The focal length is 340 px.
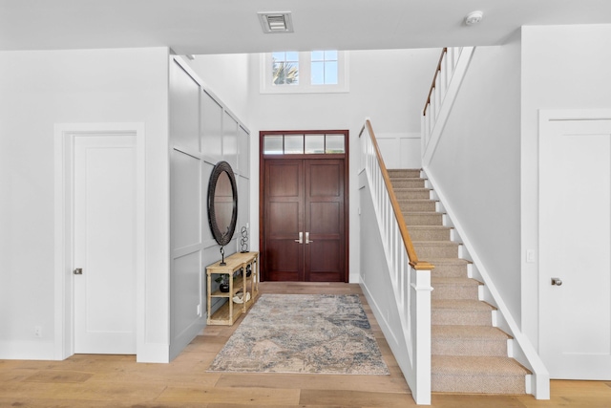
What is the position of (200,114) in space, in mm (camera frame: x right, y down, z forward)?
(-1160, -986, 3742)

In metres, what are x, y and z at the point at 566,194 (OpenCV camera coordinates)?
(2.08, -0.08, 2.71)

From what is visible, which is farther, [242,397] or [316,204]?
[316,204]

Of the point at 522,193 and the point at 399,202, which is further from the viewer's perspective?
the point at 399,202

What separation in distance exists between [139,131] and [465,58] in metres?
3.39

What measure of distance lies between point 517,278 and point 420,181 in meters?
2.55

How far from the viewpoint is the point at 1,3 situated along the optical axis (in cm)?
231

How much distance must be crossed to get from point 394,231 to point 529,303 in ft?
3.87

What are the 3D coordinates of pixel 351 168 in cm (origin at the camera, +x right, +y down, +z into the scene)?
(86, -65, 630)

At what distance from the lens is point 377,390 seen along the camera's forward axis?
256 centimetres

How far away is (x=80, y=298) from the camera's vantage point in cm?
318

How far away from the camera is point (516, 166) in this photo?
2.74 meters

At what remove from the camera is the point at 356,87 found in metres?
6.42

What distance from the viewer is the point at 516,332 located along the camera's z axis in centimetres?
271

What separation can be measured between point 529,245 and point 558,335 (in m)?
0.76

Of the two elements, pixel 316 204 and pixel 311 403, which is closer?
pixel 311 403

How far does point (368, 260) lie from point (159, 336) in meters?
2.86

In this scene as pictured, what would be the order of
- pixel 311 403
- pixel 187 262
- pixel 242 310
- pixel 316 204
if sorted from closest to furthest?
pixel 311 403
pixel 187 262
pixel 242 310
pixel 316 204

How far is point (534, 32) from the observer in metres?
2.68

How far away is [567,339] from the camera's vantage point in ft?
8.86

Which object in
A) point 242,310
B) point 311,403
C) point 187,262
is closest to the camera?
point 311,403

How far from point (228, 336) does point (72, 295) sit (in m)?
1.53

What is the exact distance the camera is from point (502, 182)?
2932 millimetres
